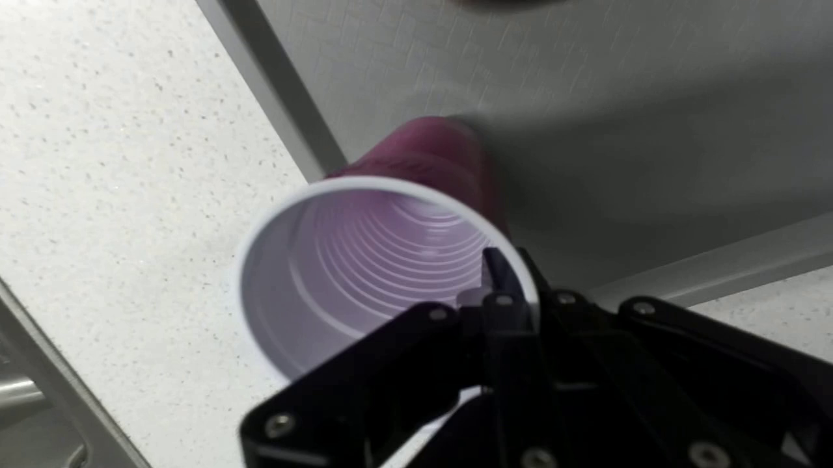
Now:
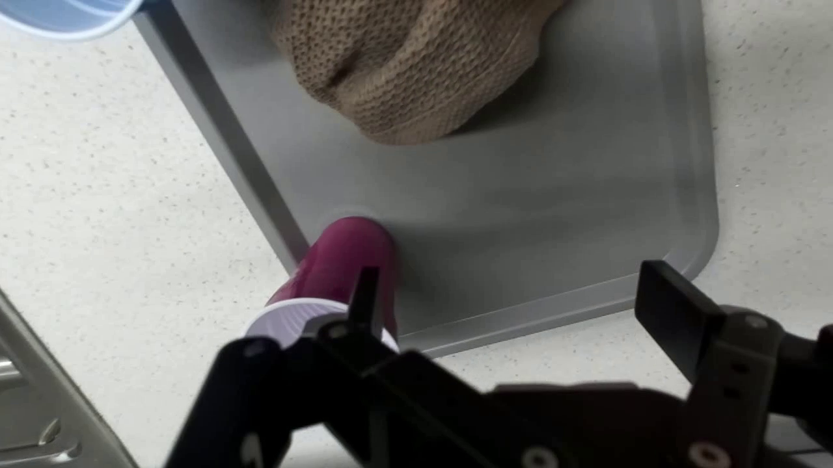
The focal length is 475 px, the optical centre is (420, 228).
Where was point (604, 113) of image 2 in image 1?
out of view
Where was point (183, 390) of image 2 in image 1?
[219, 404]
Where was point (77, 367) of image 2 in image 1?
[95, 376]
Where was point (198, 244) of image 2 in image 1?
[223, 202]
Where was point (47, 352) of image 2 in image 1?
[61, 358]
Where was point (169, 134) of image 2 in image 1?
[175, 43]
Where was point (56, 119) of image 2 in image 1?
[37, 39]
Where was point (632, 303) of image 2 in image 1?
out of view
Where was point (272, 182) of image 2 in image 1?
[311, 100]
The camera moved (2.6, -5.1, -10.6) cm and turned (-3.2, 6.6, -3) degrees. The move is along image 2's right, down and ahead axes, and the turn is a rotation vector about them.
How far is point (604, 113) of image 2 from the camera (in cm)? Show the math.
Same point in image 1: out of view, so can't triangulate
Estimated depth ≈ 30.9 cm
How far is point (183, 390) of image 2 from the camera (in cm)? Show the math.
Same point in image 1: (219, 404)
Lens distortion: small
Without the rotation = (219, 404) rotated by (3.2, -6.6, 3) degrees = (147, 371)
Parallax in x = 147 - 183 = -36 px
Pixels from centre = 147 - 420 = -273 px
Depth = (focal length · move right - pixels from centre · move ahead) / parallax = (475 · 2.6 - (-273) · (-10.6)) / (-36) = (1235 - 2893.8) / (-36) = -1658.8 / (-36) = 46.1 cm
